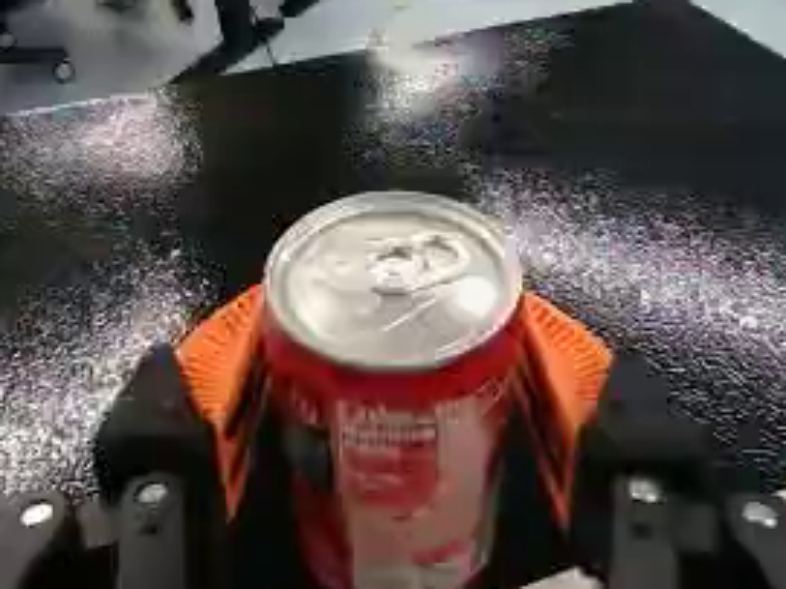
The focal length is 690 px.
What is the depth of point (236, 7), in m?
2.082
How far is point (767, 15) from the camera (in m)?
2.368
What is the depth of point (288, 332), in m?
0.144
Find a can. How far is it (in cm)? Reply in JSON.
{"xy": [387, 285], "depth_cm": 15.2}
